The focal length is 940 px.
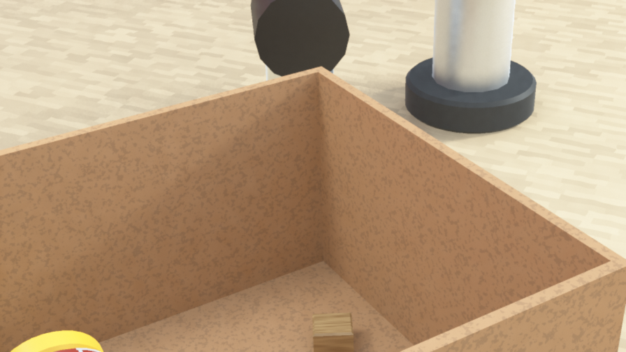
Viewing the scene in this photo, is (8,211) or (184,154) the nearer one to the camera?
(8,211)

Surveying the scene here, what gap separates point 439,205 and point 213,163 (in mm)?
172

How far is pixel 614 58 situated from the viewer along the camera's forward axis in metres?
1.12

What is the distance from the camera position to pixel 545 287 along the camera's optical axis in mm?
523

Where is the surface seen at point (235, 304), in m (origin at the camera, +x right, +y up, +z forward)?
(-0.059, -0.098, 0.722)

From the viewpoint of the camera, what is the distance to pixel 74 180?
2.038ft

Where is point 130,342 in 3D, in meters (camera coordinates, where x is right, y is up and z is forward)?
(-0.132, -0.121, 0.686)

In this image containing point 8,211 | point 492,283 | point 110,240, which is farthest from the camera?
point 110,240

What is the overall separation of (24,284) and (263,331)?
0.17 metres

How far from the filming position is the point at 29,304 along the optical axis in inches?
25.33

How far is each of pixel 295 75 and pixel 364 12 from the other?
2.042 ft

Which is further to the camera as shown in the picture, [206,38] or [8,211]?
[206,38]

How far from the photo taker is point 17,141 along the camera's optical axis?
0.98 meters

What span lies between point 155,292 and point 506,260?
27.4 cm

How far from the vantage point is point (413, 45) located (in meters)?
1.17

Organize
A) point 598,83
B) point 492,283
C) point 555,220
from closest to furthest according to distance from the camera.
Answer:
point 555,220 < point 492,283 < point 598,83

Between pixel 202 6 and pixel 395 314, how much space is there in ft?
2.47

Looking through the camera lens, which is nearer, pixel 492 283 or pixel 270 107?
pixel 492 283

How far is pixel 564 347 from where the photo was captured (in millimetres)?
469

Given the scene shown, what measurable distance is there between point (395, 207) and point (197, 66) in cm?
55.2

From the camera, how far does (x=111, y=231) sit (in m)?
0.65

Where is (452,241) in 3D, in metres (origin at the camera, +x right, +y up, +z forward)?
(0.088, -0.041, 0.592)

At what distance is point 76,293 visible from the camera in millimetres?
659
